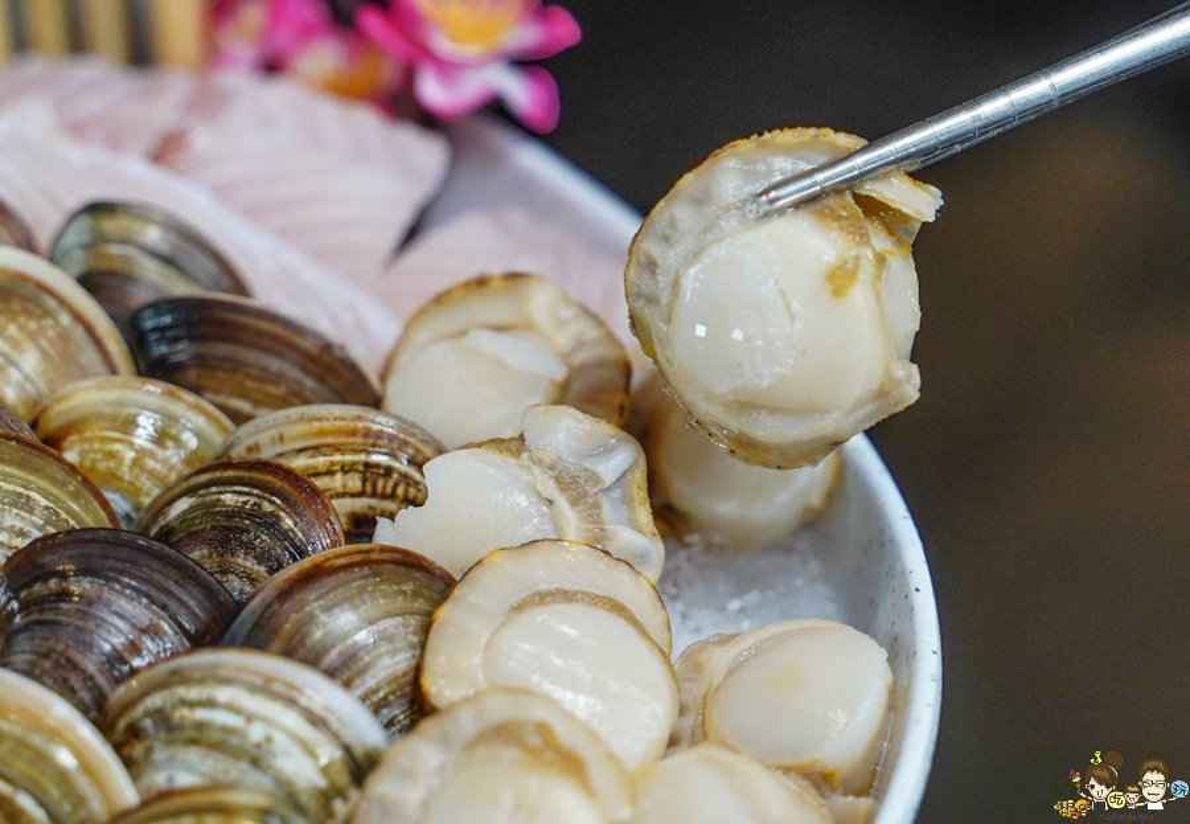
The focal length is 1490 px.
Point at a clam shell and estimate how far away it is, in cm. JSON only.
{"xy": [246, 356], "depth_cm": 26.1}
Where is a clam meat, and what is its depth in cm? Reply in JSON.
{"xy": [780, 300], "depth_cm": 21.0}
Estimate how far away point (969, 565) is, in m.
0.31
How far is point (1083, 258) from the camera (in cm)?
34.4
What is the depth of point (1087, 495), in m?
0.31
